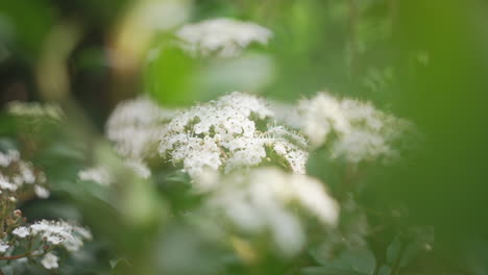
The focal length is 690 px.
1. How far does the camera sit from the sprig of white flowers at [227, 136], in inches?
15.4 in.
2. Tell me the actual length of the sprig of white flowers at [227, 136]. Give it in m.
0.080 m.
